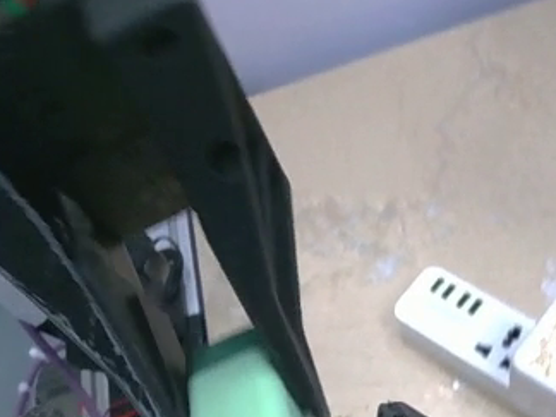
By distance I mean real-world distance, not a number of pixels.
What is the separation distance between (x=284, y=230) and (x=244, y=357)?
43 millimetres

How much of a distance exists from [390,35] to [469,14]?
7.8 cm

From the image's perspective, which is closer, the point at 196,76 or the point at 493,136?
the point at 196,76

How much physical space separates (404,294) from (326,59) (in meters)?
0.293

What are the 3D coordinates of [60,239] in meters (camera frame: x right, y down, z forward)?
(-0.051, 0.007, 0.171)

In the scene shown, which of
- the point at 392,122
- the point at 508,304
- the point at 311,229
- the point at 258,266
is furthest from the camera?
the point at 392,122

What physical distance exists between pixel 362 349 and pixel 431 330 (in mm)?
61

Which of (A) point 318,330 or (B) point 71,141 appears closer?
(B) point 71,141

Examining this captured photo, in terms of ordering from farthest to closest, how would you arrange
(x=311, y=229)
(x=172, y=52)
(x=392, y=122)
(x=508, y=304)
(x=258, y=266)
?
(x=392, y=122)
(x=311, y=229)
(x=508, y=304)
(x=258, y=266)
(x=172, y=52)

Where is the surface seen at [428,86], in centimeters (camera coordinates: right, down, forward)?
(13.3, -10.8, 68.6)

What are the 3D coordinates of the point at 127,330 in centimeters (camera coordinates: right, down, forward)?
(-3.8, 3.1, 18.5)

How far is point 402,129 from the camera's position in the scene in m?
0.666

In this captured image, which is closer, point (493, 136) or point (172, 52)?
point (172, 52)

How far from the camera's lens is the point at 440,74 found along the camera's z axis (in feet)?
2.262

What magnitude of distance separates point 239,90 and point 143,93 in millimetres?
27

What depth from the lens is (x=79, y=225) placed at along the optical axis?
0.190 meters

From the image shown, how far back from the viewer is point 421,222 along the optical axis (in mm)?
605

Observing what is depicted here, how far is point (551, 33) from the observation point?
68.2cm

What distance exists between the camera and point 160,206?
8.45 inches

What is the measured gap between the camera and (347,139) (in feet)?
2.218

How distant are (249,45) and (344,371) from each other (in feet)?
1.131

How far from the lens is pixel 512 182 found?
0.604 metres

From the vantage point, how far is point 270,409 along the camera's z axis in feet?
0.580
